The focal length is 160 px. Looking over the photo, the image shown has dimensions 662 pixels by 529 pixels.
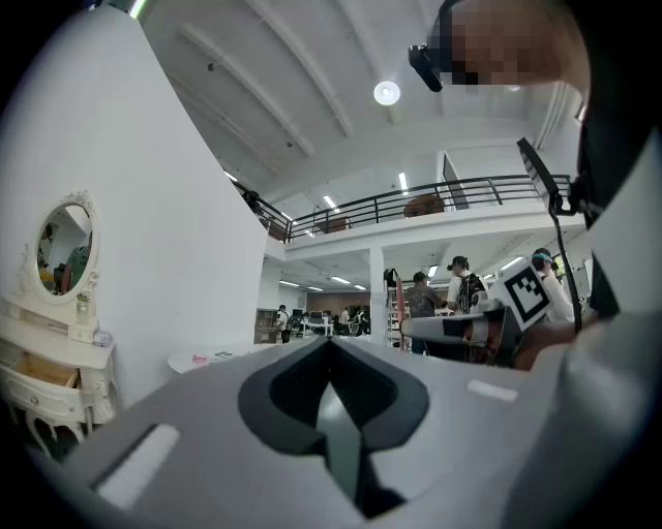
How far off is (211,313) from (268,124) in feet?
17.483

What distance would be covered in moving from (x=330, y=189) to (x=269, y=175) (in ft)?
8.341

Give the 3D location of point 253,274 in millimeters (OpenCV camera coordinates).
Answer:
(-825, 99, 1605)

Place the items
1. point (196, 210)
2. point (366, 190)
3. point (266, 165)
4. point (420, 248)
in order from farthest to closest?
point (366, 190) > point (266, 165) > point (420, 248) > point (196, 210)

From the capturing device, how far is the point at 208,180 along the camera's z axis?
3.817 ft

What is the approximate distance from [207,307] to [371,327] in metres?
2.435

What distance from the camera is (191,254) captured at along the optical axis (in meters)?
1.048

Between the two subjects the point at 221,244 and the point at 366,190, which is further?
the point at 366,190

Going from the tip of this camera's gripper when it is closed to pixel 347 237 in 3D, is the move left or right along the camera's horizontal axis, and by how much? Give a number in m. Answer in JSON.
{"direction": "right", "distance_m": 0.351}

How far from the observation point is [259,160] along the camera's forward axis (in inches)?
186.93

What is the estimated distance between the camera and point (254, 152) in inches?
169.42

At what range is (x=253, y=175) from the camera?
532.6cm

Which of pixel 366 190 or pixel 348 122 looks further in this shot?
pixel 366 190

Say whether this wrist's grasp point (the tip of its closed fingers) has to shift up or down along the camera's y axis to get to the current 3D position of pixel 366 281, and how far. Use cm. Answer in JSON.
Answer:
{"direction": "down", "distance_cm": 59.6}

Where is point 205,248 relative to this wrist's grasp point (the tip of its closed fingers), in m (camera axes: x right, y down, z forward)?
(-1.094, -0.200, 1.044)

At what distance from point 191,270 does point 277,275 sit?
4.463 m

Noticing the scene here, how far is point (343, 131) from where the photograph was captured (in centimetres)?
396.8

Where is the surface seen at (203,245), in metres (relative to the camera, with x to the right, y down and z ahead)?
(-1.098, -0.173, 1.140)

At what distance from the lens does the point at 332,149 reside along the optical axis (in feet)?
14.333

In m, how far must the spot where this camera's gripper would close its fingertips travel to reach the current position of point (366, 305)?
6.482

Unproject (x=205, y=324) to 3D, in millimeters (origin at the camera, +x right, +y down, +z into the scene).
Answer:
(-1060, 511, 1081)

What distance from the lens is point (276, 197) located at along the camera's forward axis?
5.302 metres

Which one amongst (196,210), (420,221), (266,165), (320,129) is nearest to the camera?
(196,210)

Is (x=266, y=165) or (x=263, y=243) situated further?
(x=266, y=165)

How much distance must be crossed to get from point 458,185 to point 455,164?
0.600 meters

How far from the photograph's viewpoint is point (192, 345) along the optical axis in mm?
951

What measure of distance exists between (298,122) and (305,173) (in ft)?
5.357
